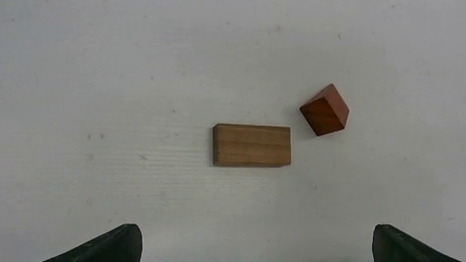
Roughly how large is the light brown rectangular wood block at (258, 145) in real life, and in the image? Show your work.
Actual span ≈ 6.2 cm
Opposite edges: (213, 145), (290, 145)
Span in pixels = 290 - 213 = 77 px
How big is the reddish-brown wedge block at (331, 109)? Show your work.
Actual span ≈ 3.4 cm
Opposite edges: (310, 124), (344, 101)
Span in pixels = √((344 - 310)² + (124 - 101)²) = 41 px
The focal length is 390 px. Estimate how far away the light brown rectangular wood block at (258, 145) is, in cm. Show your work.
Distance from the camera = focal length × actual span / span in pixels = 390 × 6.2 / 77 = 31.4 cm
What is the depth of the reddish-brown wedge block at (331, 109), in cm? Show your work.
Distance from the camera = focal length × actual span / span in pixels = 390 × 3.4 / 41 = 32.3 cm
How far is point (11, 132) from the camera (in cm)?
24.5
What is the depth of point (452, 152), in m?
0.414
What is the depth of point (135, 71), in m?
0.278
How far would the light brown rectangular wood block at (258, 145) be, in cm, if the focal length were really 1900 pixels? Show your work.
Distance from the camera = focal length × actual span / span in pixels = 1900 × 6.2 / 77 = 153.0 cm
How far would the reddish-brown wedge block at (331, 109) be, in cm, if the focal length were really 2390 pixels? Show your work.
Distance from the camera = focal length × actual span / span in pixels = 2390 × 3.4 / 41 = 198.2 cm
